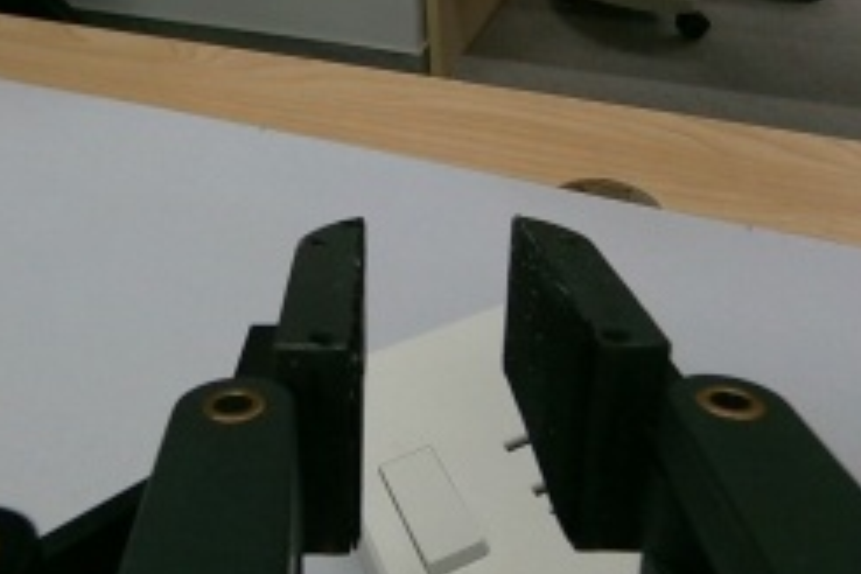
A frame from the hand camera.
How wide is the strip, so I know how far to open the claw (centimeters)? Leave out the unit.

1.4

Please estimate the real-world length of the strip, taking its longest visible dimension. (in centimeters) Leave out the unit.

2.9

